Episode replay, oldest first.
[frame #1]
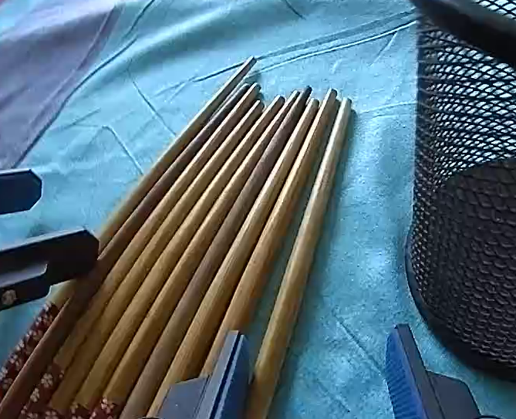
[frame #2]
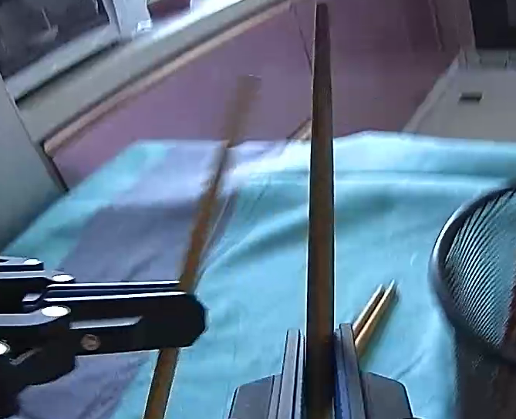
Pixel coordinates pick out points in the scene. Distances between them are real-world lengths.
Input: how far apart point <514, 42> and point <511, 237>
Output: 2308mm
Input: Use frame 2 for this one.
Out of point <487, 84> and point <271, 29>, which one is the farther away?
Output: point <487, 84>
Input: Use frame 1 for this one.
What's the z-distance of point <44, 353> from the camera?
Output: 136mm
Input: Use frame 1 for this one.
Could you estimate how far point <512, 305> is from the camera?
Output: 90mm
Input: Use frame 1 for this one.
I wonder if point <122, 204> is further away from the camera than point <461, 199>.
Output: yes
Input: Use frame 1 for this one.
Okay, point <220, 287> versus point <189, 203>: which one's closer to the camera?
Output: point <220, 287>
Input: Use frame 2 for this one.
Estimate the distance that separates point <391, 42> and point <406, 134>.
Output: 362mm
